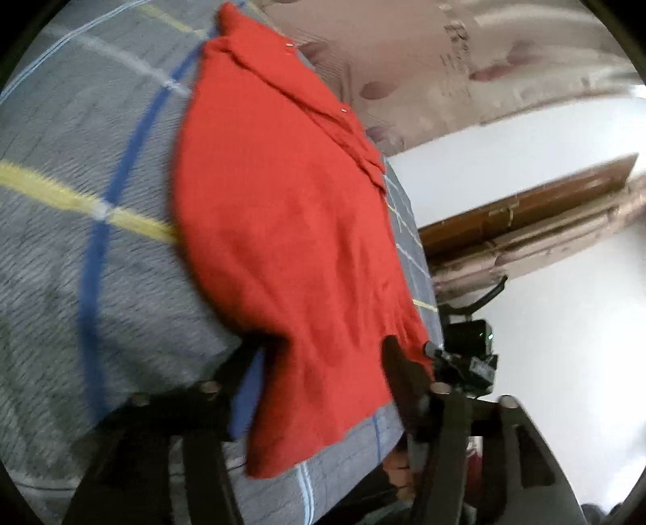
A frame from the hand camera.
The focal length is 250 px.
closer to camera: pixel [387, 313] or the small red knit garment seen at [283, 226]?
small red knit garment seen at [283, 226]
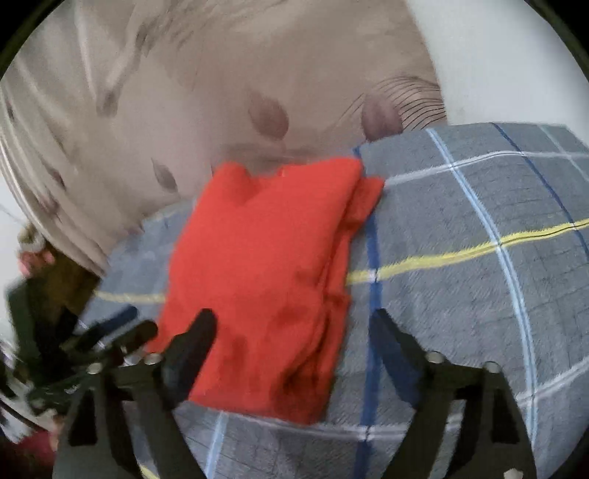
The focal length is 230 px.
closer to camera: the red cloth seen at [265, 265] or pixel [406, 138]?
red cloth seen at [265, 265]
